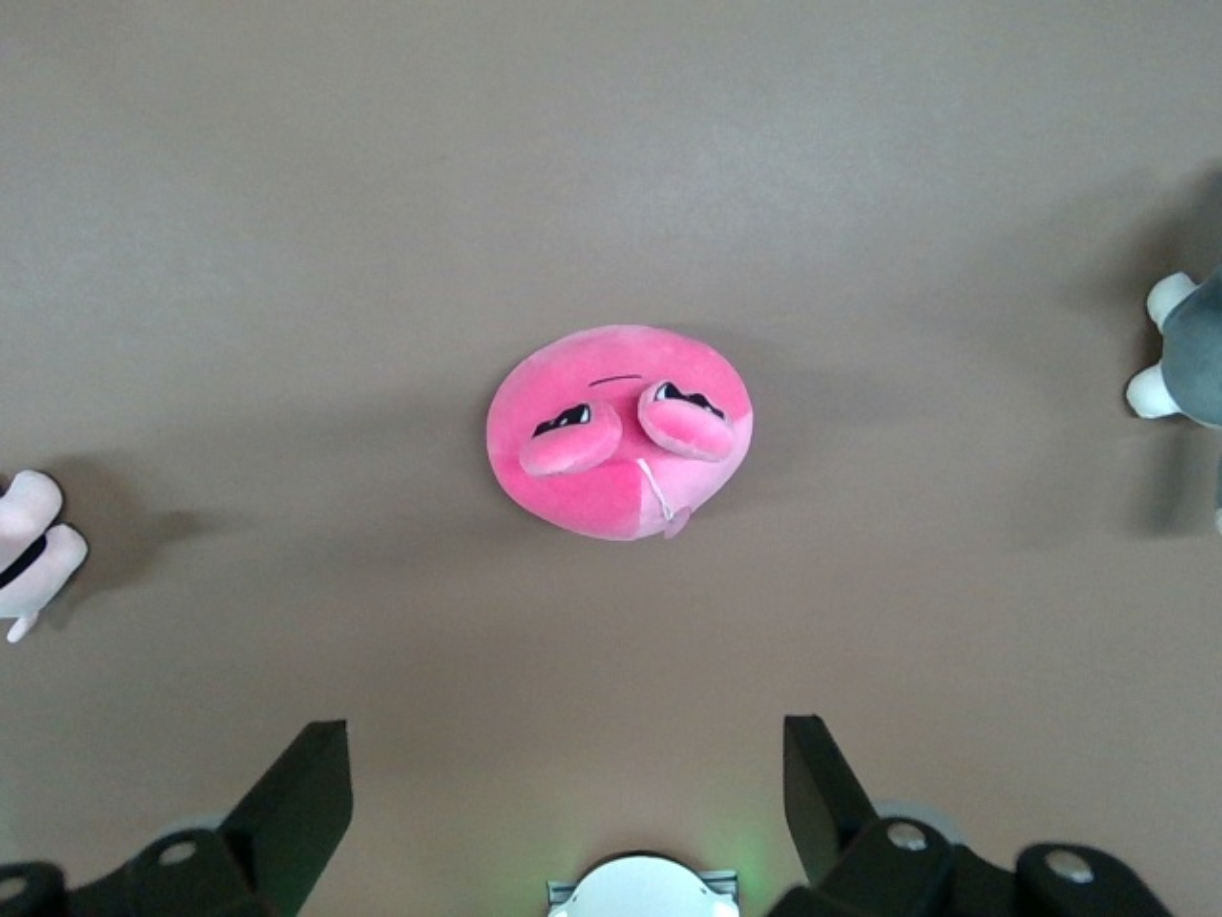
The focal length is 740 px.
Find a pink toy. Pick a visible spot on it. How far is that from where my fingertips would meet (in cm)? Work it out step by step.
Where the fingertips would meet: pixel (567, 730), depth ≈ 16.4 cm
Pink toy: pixel (621, 421), depth ≈ 44.9 cm
Forward = object depth − fingertip depth = 44.9 − 16.4 = 28.5 cm
Right of the fingertips ≈ 1.4 cm
Down from the fingertips ≈ -8.4 cm
Total distance = √(forward² + right² + down²) = √(28.5² + 1.4² + (-8.4)²) = 29.7 cm
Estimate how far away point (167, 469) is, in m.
0.62
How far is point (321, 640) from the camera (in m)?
0.66
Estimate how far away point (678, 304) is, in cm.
57.6
